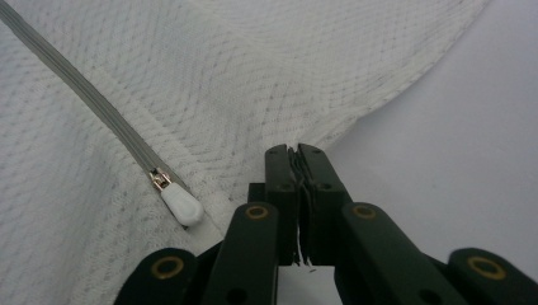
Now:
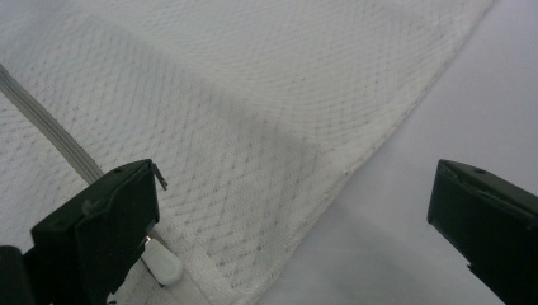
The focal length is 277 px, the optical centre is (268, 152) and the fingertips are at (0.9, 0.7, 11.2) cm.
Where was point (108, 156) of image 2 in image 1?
[129, 105]
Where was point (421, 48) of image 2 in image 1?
[440, 14]
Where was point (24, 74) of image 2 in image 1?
[40, 20]
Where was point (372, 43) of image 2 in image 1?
[391, 6]
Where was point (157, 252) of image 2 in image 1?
[178, 194]
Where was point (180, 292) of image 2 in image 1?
[201, 233]
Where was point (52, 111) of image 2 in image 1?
[71, 59]
